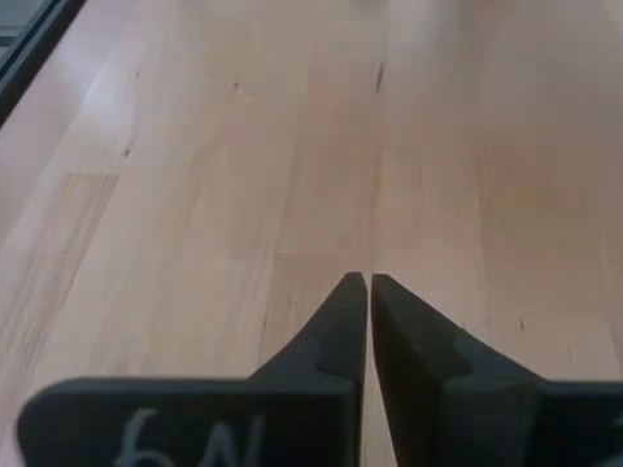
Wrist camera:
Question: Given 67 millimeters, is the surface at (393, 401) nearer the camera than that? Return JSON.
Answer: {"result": false}

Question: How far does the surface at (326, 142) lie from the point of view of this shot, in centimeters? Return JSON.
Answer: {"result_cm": 22.9}

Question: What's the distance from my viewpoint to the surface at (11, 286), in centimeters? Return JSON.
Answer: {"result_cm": 20.4}

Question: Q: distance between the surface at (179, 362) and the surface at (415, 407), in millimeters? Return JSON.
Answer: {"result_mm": 127}

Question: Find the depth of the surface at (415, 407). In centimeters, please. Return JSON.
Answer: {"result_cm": 7.3}

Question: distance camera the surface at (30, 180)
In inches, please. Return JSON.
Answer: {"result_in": 9.4}

